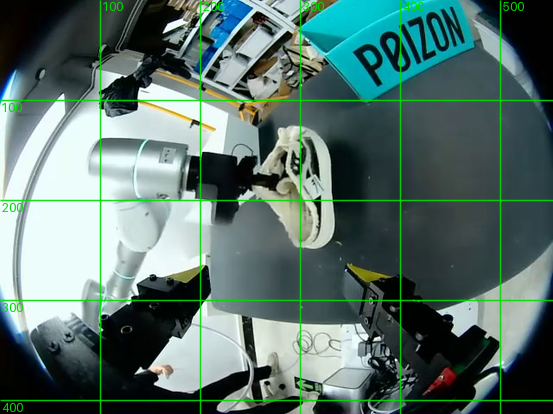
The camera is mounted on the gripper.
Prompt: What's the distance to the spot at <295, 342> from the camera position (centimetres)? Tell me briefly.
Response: Looks like 116 centimetres.

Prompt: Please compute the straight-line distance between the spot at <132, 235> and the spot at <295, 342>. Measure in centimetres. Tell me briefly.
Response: About 144 centimetres apart.

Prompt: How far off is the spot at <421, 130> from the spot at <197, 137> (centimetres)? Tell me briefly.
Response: I get 207 centimetres.

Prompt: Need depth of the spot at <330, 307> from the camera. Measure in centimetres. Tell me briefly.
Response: The camera is 29 centimetres from the spot at <330, 307>.

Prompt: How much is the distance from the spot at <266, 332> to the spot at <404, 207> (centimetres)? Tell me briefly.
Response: Estimated: 169 centimetres.

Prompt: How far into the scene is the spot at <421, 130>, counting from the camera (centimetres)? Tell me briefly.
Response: It's about 23 centimetres away.

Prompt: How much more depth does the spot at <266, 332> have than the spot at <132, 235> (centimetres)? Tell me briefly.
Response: Estimated 115 centimetres.

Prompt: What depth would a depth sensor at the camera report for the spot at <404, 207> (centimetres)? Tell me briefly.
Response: The spot at <404, 207> sits about 24 centimetres away.

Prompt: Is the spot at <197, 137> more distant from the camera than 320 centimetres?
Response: no

